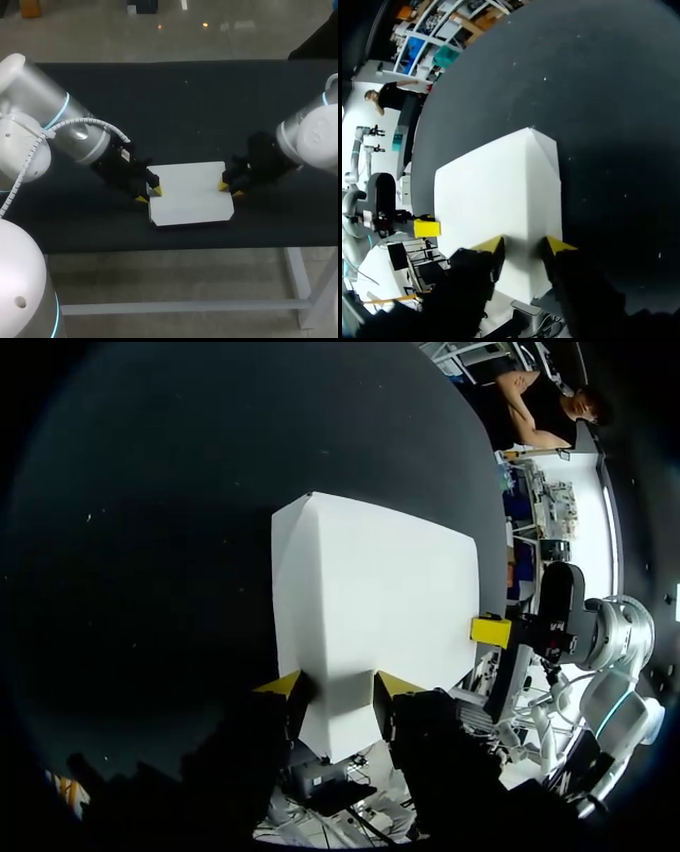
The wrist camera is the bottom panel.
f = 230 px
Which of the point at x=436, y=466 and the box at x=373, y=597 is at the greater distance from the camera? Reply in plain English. The point at x=436, y=466 is the farther one.
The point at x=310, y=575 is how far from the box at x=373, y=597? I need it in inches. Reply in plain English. It comes to 1.3 inches.
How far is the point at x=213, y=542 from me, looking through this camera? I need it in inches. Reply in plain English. Around 4.0 inches.
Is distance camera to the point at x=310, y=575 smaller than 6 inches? Yes.
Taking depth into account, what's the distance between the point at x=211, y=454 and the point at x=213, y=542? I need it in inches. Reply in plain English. Roughly 2.1 inches in a straight line.
